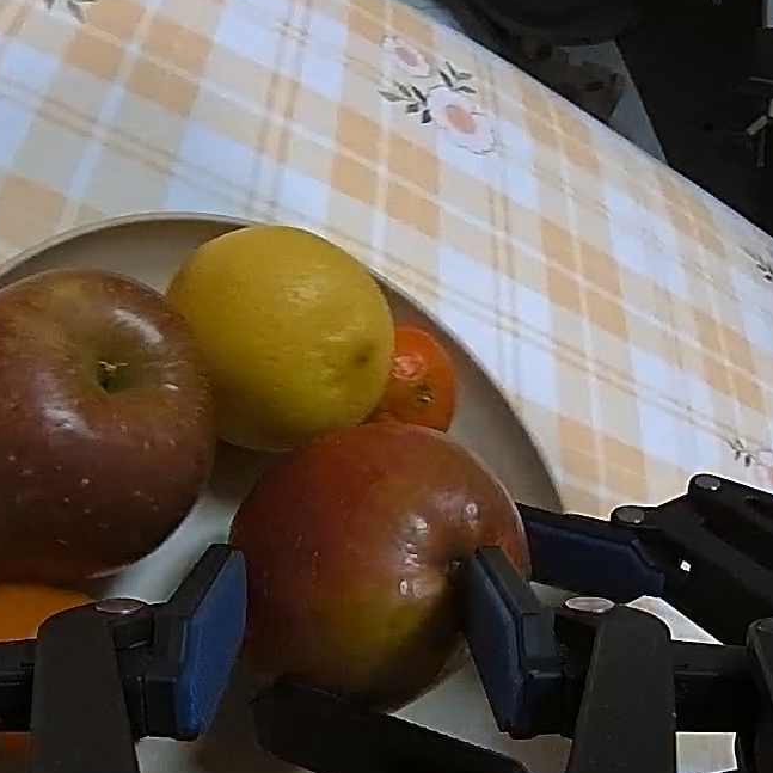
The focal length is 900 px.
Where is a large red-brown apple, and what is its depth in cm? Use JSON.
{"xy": [353, 537], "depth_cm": 15.1}
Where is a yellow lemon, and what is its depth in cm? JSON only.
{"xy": [293, 326], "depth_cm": 19.9}
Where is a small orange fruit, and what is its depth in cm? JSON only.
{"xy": [418, 391], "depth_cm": 24.3}
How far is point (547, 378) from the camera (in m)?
0.34
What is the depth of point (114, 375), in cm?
16.8
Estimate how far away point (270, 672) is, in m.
0.15
